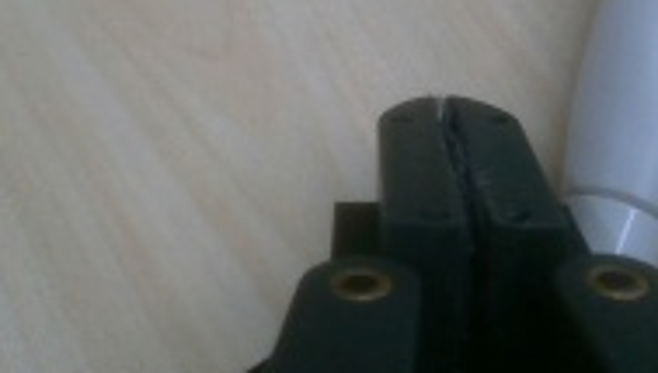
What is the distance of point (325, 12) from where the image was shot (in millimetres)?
138

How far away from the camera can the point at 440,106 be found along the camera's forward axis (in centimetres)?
10.2

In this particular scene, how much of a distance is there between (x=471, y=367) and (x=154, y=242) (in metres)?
0.064

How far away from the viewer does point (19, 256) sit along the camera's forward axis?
0.125m

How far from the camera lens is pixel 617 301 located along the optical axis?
0.067m

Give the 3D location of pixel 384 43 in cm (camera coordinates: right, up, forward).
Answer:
(1.0, 2.6, 13.6)

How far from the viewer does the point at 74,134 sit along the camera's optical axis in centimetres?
13.1

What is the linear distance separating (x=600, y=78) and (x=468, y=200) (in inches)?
2.01

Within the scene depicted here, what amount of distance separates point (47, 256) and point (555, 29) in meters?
0.096

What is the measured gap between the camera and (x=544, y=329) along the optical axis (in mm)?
73

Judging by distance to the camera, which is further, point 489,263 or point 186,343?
point 186,343

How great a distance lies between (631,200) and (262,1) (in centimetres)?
7.5

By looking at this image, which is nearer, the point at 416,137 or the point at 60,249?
the point at 416,137

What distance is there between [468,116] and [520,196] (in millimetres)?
18

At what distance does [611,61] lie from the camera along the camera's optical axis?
0.120 m

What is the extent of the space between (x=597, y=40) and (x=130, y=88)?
3.18 inches

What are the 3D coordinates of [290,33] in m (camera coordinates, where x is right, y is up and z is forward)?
(-0.007, 0.028, 0.136)

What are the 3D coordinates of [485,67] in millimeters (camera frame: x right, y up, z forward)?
(28, 21, 134)

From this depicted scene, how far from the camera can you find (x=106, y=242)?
126mm

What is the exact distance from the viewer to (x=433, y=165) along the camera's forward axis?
3.37 inches

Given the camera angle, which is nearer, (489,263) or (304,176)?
(489,263)
